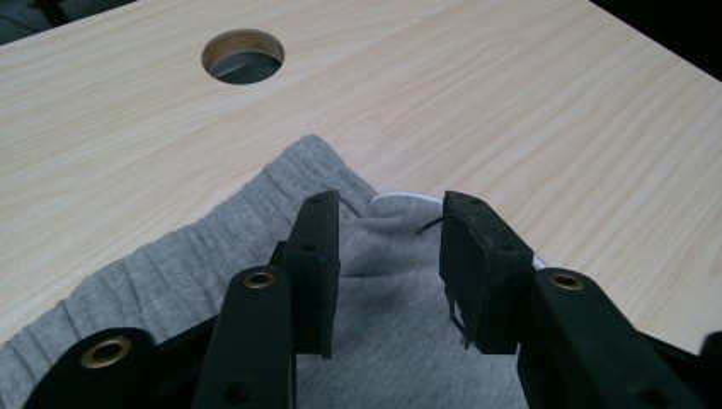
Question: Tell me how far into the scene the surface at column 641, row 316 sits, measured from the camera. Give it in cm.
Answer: Roughly 16.8 centimeters.

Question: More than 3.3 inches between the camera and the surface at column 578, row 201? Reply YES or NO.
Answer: YES

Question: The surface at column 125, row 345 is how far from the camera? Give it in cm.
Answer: About 5.8 centimeters.

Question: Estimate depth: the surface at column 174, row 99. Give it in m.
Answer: 0.208 meters, roughly.

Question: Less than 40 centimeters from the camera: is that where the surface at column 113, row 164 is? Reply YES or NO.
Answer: YES

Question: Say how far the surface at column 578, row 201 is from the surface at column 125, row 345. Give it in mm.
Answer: They're about 206 millimeters apart.

